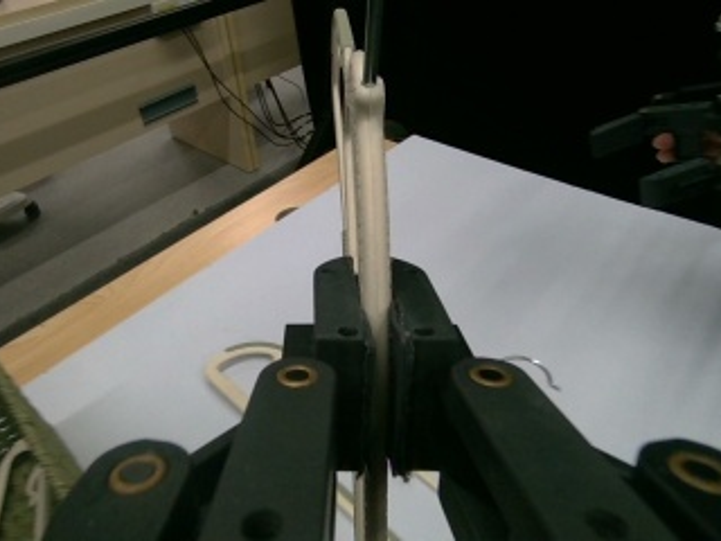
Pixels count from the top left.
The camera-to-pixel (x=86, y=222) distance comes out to 1.71m.
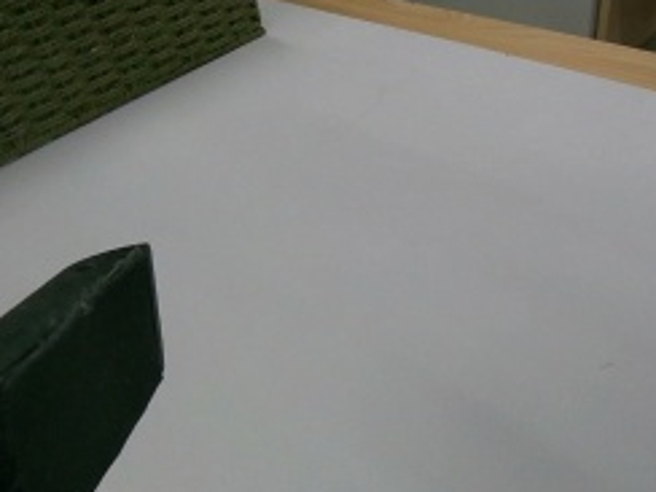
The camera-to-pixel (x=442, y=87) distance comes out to 0.42m.
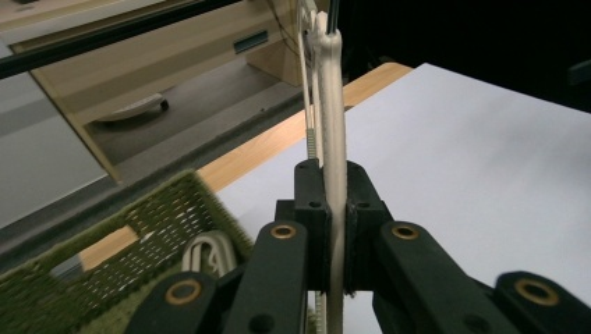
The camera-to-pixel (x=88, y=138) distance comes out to 1.29m.
